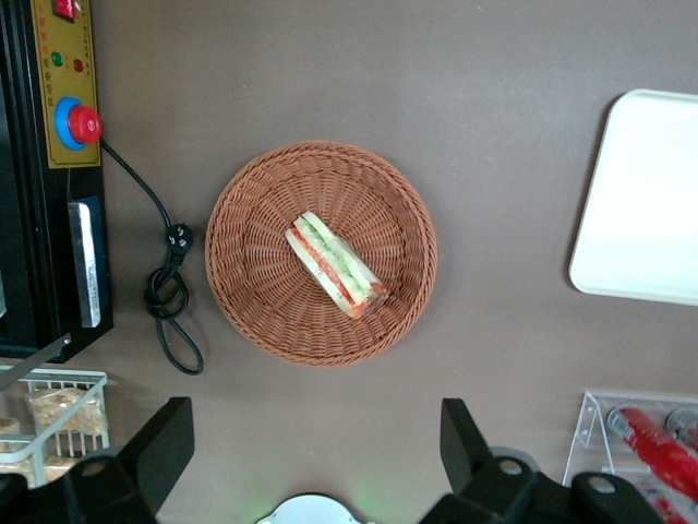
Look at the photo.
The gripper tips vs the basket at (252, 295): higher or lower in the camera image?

lower

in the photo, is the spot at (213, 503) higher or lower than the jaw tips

lower

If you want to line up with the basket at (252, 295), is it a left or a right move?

left

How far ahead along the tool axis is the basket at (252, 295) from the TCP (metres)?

about 0.419 metres

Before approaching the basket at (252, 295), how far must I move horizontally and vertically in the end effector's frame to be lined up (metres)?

0.123 metres left; 0.056 metres down

